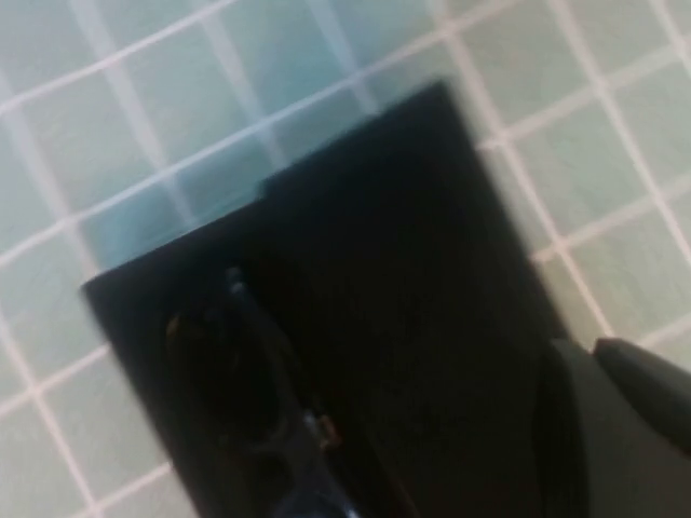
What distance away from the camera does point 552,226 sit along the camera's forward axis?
9.89 inches

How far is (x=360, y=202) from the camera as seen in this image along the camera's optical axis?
0.698 ft

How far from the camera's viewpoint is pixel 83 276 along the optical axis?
0.814 ft

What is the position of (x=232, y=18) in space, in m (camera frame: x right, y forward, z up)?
(-0.041, 0.256, 0.097)

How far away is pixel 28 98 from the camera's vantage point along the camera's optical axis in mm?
252

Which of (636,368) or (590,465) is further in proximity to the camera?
(636,368)

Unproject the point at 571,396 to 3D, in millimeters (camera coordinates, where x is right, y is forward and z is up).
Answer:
(34, 96, -19)

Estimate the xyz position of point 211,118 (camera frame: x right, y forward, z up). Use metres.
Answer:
(-0.049, 0.253, 0.058)

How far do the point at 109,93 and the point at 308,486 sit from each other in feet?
0.539

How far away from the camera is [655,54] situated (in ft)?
0.845

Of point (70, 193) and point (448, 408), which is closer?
point (448, 408)

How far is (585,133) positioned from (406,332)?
0.113m

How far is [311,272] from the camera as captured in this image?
21.2cm

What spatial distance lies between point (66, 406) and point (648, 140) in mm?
244

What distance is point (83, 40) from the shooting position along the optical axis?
0.834ft

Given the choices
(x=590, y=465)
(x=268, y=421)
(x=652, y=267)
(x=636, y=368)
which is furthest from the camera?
(x=652, y=267)

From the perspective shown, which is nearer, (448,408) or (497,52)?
(448,408)

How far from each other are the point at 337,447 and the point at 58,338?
116mm

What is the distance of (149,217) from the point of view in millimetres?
250

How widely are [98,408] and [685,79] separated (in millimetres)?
259

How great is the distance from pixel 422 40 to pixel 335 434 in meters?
0.154

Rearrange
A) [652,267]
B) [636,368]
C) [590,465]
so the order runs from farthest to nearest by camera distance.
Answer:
[652,267]
[636,368]
[590,465]

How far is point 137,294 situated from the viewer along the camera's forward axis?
0.211 metres
